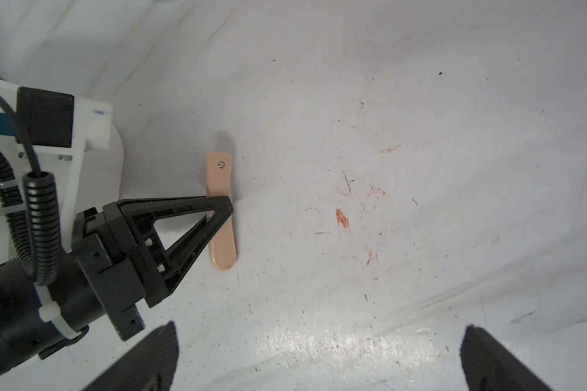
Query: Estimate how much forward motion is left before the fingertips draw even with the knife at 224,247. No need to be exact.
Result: 15 centimetres.
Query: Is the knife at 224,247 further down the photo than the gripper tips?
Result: No.
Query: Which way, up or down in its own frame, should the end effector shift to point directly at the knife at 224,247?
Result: Down.
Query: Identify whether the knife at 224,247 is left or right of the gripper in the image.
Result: Left.
